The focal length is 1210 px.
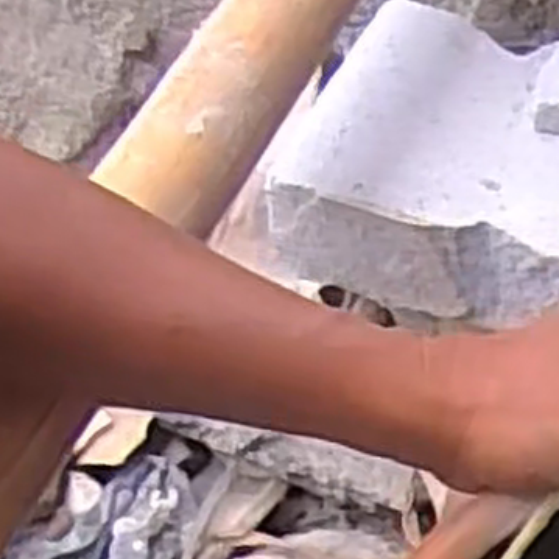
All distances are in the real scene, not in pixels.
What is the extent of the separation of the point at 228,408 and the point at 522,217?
0.270 meters

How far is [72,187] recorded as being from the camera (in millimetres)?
418

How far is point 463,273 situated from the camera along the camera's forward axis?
661 millimetres

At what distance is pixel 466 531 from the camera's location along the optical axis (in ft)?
1.409

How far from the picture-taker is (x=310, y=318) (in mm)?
407

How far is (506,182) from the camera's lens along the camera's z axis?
658 mm

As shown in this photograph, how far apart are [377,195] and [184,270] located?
26.4cm

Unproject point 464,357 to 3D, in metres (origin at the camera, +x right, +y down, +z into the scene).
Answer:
(0.062, 0.026, 0.403)

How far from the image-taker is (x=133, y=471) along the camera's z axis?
2.529ft

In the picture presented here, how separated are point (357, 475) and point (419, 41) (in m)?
0.265

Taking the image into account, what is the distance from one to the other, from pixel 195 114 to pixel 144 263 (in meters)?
0.135

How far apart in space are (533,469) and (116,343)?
14.4 cm

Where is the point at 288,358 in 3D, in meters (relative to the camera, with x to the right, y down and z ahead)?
(0.003, 0.026, 0.407)

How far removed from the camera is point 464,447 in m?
0.401

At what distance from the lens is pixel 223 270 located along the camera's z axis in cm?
41.9

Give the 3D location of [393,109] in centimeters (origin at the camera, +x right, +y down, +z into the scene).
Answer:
(6.6, -9.9, 70.0)

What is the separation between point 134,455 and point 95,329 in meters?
0.382

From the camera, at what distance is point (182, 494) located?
767 mm
